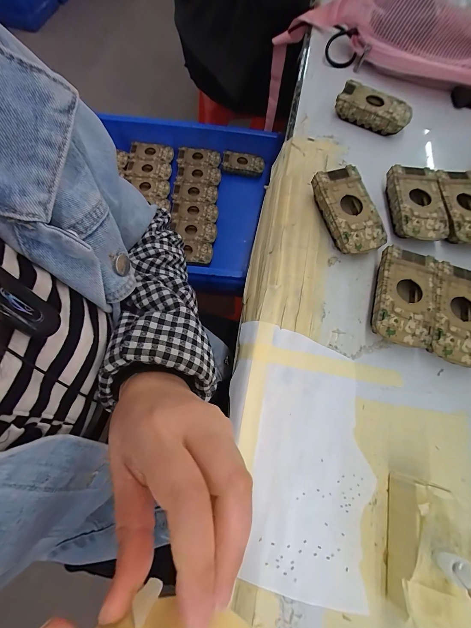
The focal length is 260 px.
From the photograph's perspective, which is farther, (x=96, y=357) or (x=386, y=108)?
(x=386, y=108)

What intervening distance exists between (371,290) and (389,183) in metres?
0.139

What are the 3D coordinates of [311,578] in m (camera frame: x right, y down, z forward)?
(0.053, 0.185, 0.185)

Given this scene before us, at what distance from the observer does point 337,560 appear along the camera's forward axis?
0.619ft

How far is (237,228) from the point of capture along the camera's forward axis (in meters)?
0.577

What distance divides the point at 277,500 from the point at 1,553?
0.569ft

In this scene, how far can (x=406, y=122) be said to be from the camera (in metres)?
0.341

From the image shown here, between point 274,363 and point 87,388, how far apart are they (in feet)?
0.490

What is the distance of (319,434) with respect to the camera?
0.713 ft

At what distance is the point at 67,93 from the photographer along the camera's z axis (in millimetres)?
143

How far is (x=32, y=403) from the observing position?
158 mm

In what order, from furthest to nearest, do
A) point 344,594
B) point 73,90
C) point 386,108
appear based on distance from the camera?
point 386,108 → point 344,594 → point 73,90

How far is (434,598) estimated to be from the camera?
0.159 meters

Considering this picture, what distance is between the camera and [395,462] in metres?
0.214

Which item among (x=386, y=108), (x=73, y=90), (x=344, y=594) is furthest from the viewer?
(x=386, y=108)

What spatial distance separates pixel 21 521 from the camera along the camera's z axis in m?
0.160

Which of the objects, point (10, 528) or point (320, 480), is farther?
point (320, 480)

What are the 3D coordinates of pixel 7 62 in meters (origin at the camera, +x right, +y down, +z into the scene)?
(-0.109, -0.120, 0.126)

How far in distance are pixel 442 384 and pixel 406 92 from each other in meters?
0.433

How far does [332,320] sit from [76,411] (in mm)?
227

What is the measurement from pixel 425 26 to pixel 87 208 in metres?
0.530

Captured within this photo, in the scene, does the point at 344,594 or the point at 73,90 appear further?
the point at 344,594

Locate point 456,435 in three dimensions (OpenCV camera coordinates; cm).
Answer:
(18.8, 10.4, 22.5)
